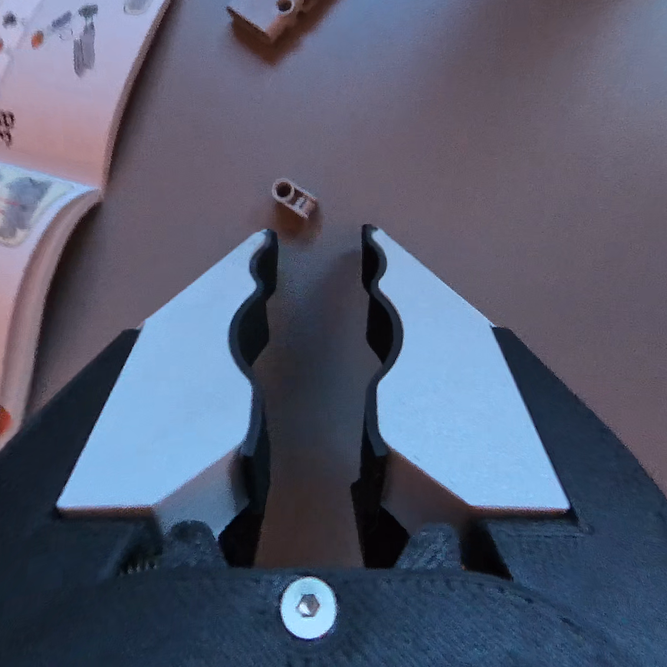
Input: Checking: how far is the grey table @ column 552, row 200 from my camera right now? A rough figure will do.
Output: The camera is 15 cm from the grey table @ column 552, row 200.
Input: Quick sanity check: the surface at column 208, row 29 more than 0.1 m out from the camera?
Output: Yep.
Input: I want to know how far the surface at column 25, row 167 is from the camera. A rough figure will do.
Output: About 17 cm from the camera.
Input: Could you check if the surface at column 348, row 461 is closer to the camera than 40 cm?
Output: Yep.
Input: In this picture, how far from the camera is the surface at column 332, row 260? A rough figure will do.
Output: It's 16 cm away.
